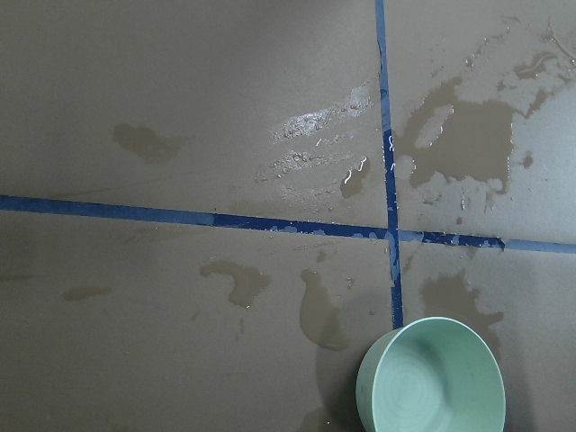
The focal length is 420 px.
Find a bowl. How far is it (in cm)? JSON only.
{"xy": [430, 378], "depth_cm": 35.0}
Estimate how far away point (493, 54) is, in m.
0.467
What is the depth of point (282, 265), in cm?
33.2
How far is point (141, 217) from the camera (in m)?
0.303
